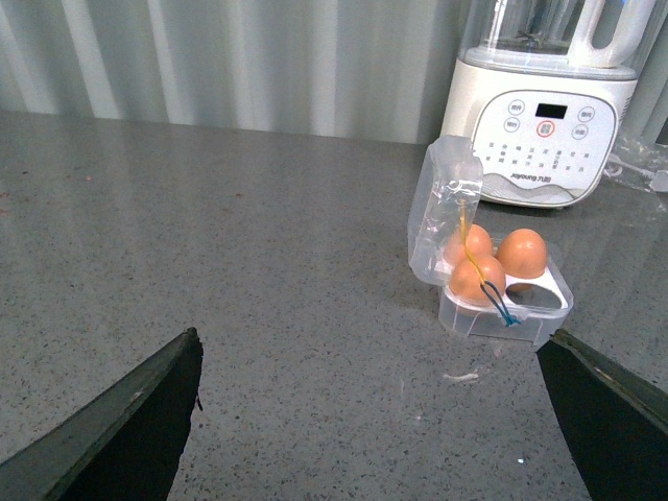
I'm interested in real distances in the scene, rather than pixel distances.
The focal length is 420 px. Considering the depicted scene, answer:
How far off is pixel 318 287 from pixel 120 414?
312 millimetres

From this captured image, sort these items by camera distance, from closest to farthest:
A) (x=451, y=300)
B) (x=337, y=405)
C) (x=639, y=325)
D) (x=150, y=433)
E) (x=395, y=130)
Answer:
(x=150, y=433)
(x=337, y=405)
(x=451, y=300)
(x=639, y=325)
(x=395, y=130)

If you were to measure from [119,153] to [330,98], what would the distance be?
36.6 cm

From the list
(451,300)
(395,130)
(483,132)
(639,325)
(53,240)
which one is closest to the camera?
(451,300)

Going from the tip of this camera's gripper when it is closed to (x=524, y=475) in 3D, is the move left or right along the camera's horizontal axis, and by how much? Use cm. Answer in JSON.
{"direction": "right", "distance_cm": 10.1}

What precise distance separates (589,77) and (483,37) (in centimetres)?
14.0

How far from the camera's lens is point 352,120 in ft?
2.505

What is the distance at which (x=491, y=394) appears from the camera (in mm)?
287

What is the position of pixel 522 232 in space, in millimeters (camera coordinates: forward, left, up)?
(367, -167, 22)

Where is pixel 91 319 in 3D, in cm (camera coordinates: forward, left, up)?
(33.0, 19.3, -5.0)

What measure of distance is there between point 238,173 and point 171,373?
556mm

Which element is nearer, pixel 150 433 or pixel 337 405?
pixel 150 433

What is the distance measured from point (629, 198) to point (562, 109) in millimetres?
236

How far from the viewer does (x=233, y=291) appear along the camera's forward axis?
0.370 meters

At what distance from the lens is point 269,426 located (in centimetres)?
25.7

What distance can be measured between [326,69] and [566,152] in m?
0.423

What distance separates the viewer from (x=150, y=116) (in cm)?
79.5

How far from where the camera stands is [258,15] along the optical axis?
68.6 cm

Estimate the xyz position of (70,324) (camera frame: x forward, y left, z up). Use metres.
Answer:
(0.325, 0.207, -0.053)

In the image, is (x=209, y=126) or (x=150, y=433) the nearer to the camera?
(x=150, y=433)

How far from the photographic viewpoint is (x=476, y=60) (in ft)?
1.625

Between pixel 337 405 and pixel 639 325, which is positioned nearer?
pixel 337 405

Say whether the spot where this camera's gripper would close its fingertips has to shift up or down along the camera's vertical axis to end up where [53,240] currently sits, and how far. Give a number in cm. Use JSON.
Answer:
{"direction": "up", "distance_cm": 3.8}

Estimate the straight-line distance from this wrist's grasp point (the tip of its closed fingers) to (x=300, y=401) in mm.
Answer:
190

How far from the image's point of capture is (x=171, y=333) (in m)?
0.322

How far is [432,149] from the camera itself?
32.0 cm

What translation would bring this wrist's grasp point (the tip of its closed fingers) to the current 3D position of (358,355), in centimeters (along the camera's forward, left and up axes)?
(21.0, -1.0, -5.2)
